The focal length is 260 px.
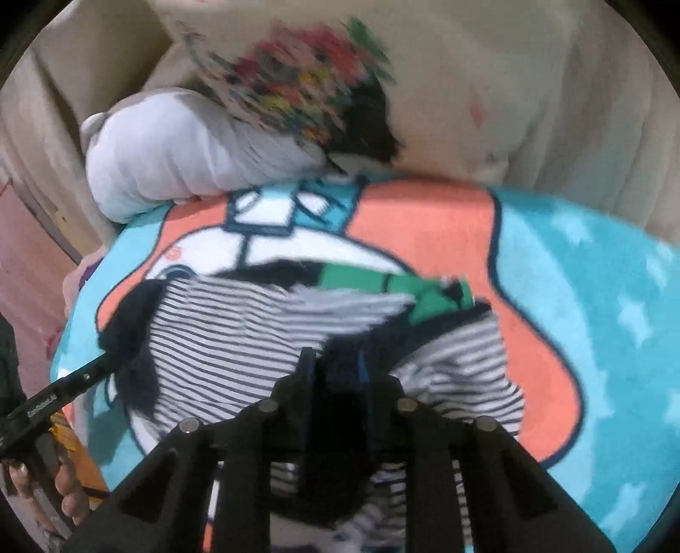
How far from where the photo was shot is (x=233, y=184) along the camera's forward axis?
0.925 ft

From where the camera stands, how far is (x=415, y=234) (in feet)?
0.684

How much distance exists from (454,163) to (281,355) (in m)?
0.218

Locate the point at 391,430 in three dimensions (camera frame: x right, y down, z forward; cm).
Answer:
(1.7, 4.5, 7.1)

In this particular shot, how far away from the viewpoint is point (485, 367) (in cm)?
11.0

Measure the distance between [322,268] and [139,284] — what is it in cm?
18.7

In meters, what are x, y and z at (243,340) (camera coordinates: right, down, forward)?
(-0.066, 0.038, 0.172)

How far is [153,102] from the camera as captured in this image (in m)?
0.196

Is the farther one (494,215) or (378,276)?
(494,215)

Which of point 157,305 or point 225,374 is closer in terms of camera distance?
point 225,374

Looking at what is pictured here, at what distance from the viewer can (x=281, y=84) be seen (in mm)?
155

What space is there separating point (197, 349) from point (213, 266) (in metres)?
0.096

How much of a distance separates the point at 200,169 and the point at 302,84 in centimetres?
16.6

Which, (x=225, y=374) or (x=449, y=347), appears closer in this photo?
(x=449, y=347)

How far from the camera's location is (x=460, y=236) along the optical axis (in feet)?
0.650

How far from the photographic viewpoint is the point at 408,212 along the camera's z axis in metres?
0.223

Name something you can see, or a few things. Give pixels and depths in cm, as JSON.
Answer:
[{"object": "pants", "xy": [238, 340], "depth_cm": 17.3}]

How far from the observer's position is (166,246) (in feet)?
0.933
